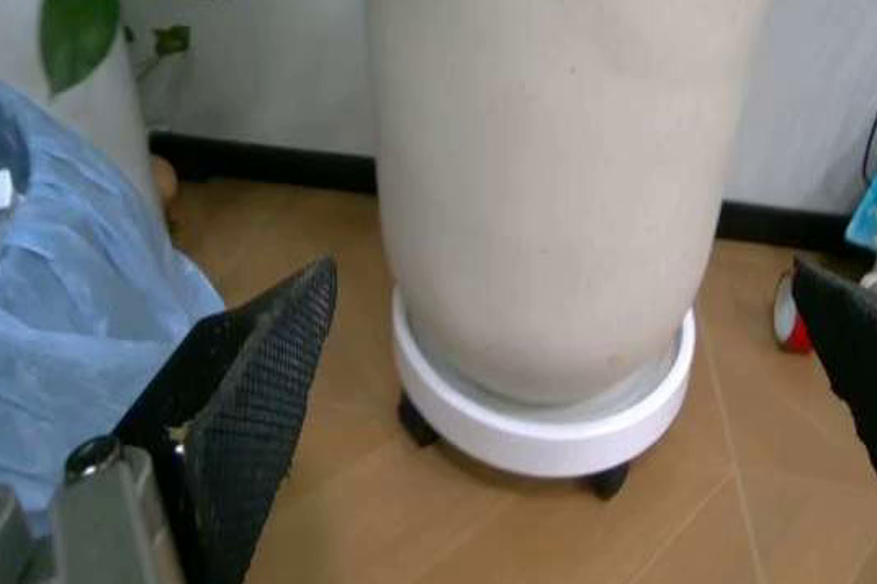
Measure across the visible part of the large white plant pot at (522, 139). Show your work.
Physical span ≈ 33.1 cm
Opposite edges: (378, 139), (730, 139)
Apparent span = 730 - 378 = 352 px
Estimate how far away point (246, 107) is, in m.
1.066
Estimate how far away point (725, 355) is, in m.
0.818
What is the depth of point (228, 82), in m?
1.052
